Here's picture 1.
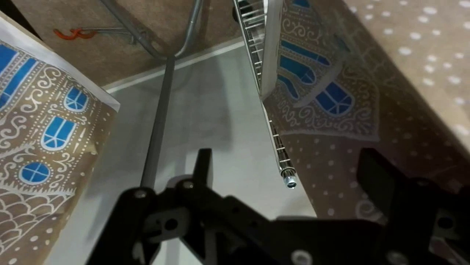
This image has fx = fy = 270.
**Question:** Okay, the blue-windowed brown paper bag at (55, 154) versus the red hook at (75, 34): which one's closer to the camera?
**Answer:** The blue-windowed brown paper bag.

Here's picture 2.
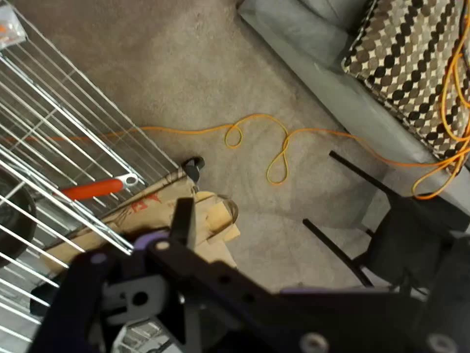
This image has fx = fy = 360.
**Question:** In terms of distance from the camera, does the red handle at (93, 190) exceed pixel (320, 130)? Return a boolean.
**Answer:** False

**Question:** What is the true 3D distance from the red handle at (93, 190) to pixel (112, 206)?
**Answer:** Roughly 11.6 cm.

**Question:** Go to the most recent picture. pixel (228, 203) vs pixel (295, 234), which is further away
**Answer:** Pixel (295, 234).

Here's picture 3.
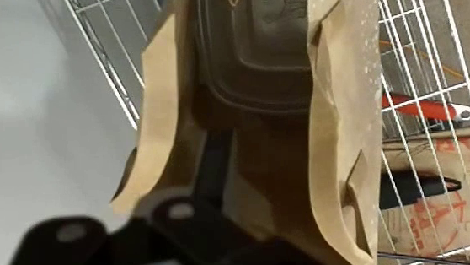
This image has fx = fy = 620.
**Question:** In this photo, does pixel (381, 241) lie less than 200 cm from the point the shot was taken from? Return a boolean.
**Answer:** True

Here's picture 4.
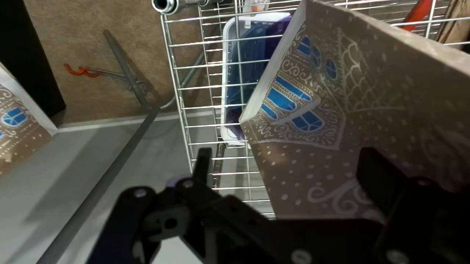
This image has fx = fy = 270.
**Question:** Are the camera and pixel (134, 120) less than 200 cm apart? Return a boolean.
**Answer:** True

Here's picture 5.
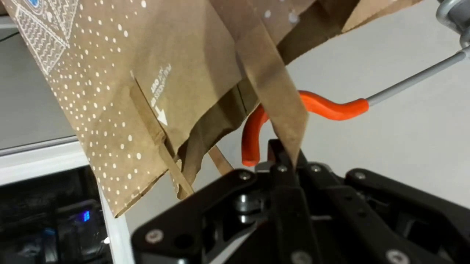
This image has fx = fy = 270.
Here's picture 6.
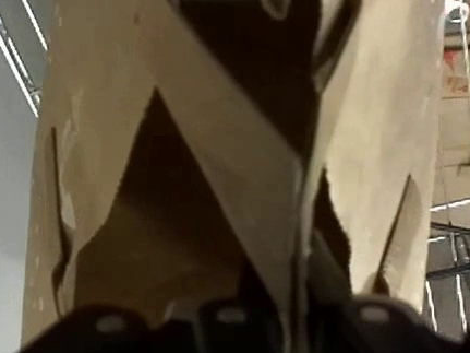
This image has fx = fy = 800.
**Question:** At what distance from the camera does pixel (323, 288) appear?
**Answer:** Roughly 14.3 cm.

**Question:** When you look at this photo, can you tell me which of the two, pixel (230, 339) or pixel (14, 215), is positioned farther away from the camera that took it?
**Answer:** Pixel (14, 215).

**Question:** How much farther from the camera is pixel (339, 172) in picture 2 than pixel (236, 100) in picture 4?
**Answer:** 124.9 cm.

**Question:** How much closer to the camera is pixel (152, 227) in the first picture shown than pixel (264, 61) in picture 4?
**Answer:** 39.9 cm.

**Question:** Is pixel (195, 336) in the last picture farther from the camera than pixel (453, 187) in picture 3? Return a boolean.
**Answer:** False

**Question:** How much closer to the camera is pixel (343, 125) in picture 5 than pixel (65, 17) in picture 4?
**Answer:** 55.0 cm.

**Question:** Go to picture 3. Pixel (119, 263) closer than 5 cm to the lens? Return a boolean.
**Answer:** False

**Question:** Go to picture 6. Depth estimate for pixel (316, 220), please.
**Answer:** Roughly 15.2 cm.

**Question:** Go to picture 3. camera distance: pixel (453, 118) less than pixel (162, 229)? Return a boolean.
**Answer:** False

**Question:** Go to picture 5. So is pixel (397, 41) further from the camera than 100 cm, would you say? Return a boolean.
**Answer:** False

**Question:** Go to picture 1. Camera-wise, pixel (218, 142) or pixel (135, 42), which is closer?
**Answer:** Pixel (218, 142).

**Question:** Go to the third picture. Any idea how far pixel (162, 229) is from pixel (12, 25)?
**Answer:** Roughly 78.3 cm.

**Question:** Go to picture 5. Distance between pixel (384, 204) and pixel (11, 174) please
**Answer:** Roughly 155.1 cm.

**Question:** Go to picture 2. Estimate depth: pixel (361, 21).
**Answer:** Roughly 92.5 cm.

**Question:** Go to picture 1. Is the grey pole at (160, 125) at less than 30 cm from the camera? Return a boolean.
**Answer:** False

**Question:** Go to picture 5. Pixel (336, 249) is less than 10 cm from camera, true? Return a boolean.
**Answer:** True

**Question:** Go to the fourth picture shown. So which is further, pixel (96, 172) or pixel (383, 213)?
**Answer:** Pixel (96, 172).

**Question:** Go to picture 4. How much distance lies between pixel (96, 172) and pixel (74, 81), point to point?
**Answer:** Roughly 64.2 cm.

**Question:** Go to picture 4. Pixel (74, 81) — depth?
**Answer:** Roughly 141.5 cm.

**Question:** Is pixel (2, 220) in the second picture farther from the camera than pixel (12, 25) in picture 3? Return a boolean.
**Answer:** False

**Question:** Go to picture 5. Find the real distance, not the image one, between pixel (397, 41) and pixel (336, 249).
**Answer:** Roughly 61.0 cm.

